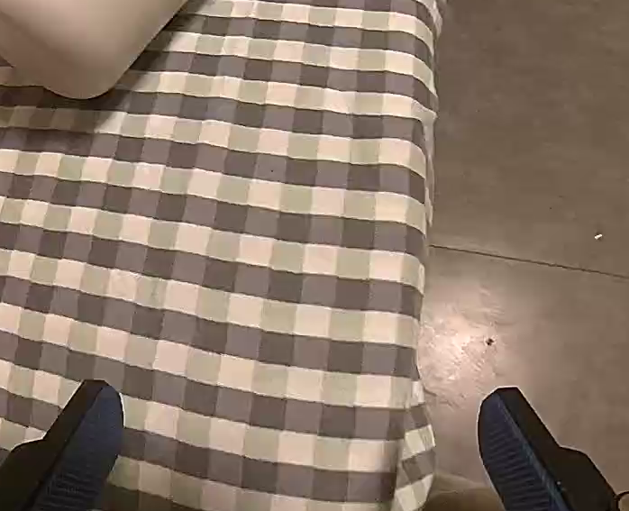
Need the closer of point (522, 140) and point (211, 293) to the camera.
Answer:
point (211, 293)
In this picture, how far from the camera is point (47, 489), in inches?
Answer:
3.0 in
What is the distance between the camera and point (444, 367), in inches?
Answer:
26.5 in
